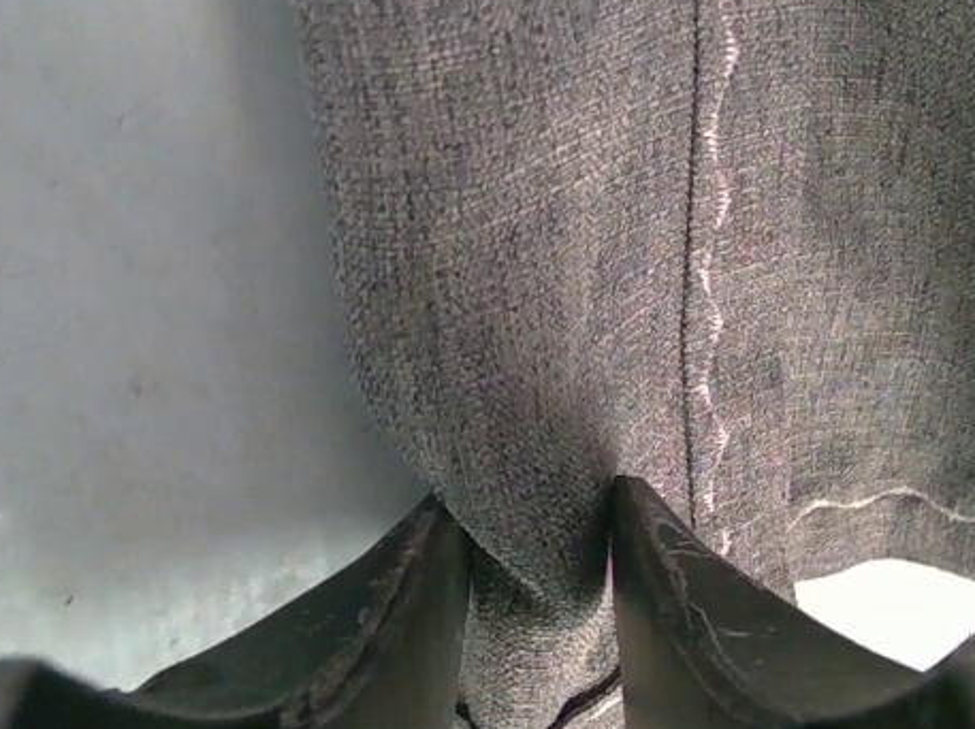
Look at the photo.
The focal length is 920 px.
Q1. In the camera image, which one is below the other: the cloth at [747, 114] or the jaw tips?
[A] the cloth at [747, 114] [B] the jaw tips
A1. [B]

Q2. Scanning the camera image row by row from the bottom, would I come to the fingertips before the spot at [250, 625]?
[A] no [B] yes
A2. [A]

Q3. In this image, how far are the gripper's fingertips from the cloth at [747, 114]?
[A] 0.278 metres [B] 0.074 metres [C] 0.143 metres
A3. [B]

